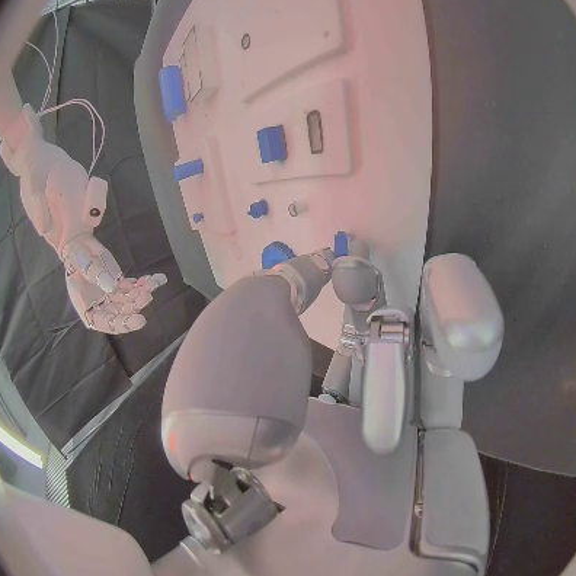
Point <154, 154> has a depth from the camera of 17.1 inches.
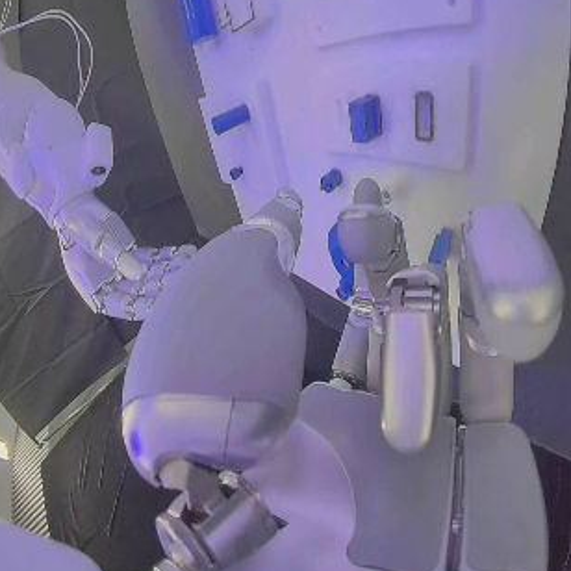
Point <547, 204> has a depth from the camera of 3.5 inches.
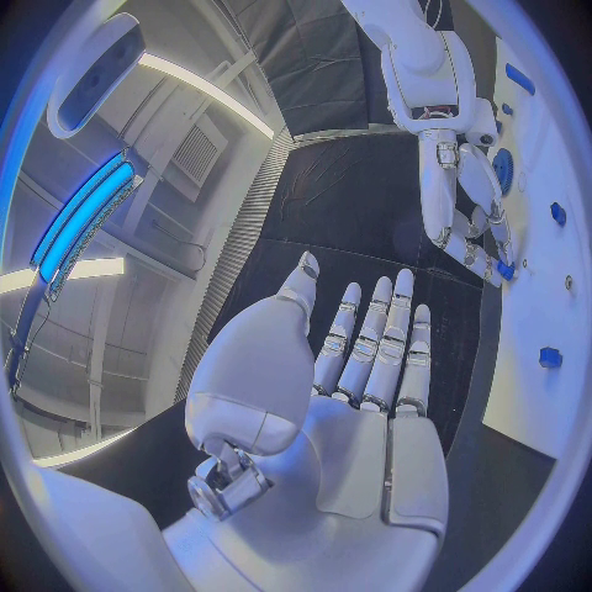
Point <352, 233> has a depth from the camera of 32.7 inches.
